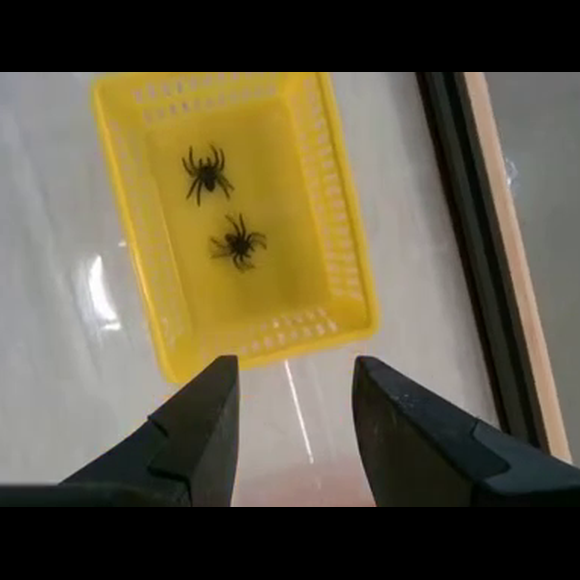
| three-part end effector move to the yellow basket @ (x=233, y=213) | left by 27 mm, up by 2 mm, forward by 194 mm |
